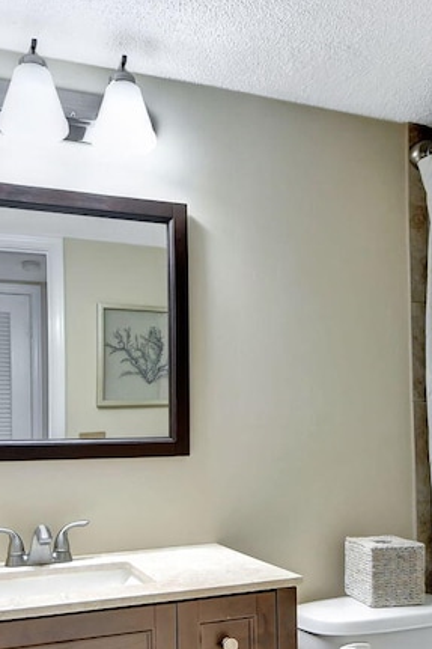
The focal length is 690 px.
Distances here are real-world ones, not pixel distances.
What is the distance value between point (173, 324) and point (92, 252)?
28 centimetres

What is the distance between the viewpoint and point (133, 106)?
1922 millimetres

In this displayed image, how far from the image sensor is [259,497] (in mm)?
1961

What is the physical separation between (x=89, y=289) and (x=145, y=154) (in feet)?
1.32

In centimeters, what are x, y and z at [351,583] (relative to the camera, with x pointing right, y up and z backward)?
(40, -75, -188)

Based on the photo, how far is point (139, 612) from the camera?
4.12 ft

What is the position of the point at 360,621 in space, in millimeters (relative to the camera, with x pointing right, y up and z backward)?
(374, -763, -1644)

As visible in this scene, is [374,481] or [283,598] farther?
[374,481]

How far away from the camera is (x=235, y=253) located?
208cm

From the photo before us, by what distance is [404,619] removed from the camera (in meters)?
1.68

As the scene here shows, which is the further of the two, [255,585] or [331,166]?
[331,166]

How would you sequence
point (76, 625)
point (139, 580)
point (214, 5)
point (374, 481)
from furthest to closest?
point (374, 481) → point (214, 5) → point (139, 580) → point (76, 625)

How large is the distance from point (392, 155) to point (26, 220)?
3.89 ft

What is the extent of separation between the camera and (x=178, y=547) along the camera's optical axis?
72.1 inches

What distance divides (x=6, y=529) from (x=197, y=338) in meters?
0.74

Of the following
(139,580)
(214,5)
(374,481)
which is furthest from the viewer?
(374,481)

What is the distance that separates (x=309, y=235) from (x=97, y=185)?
0.64m

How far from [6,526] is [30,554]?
0.12 metres

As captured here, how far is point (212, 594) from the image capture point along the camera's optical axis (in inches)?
51.5

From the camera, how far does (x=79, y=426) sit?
180cm

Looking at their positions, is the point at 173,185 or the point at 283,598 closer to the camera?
the point at 283,598

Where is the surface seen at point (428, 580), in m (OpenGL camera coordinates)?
(0.68, -0.82, -2.06)

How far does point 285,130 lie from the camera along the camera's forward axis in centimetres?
221
